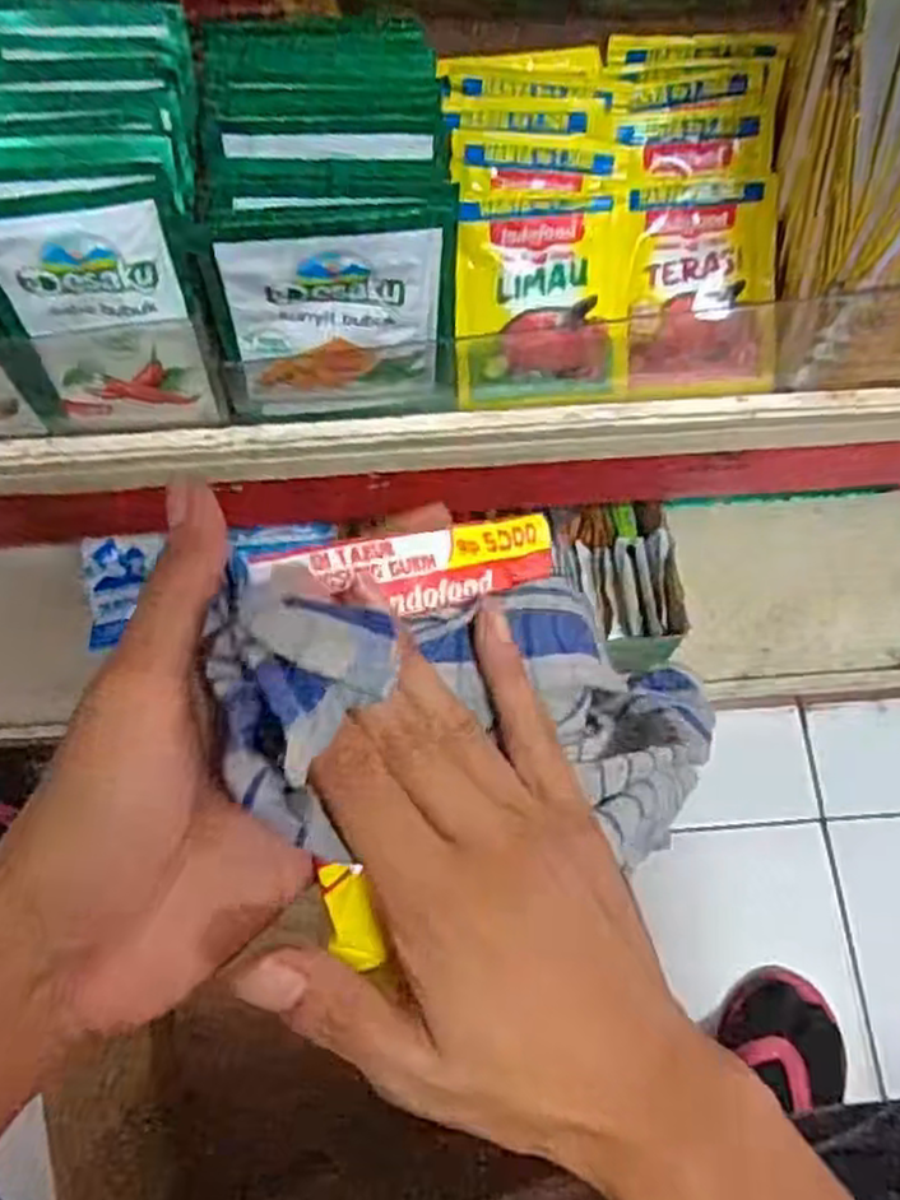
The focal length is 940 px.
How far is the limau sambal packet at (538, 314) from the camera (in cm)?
35.8
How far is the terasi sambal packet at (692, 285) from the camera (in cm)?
36.6
